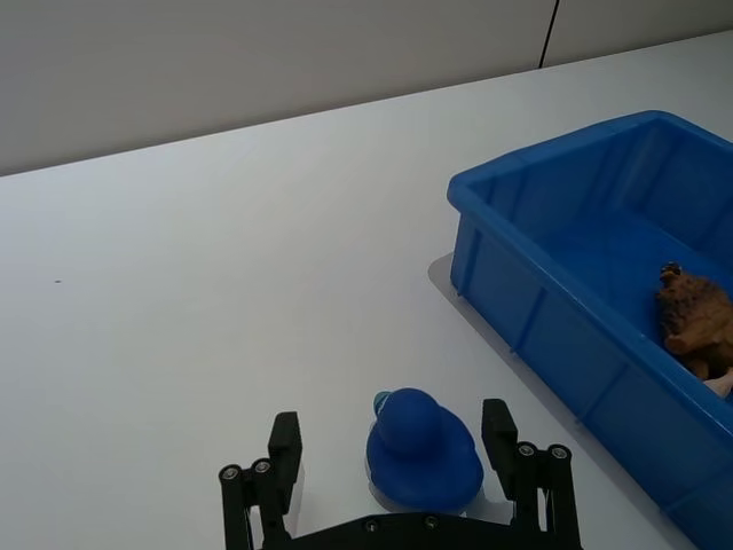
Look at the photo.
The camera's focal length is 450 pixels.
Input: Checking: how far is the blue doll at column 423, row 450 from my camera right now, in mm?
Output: Roughly 167 millimeters
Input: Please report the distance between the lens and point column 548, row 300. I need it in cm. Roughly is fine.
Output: Roughly 20 centimeters
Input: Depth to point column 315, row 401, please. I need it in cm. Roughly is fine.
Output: Roughly 22 centimeters
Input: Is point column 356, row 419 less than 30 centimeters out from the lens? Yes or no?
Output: Yes
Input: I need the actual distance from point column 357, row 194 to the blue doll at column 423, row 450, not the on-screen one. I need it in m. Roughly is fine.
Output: Roughly 0.21 meters
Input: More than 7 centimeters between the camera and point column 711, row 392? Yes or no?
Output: Yes
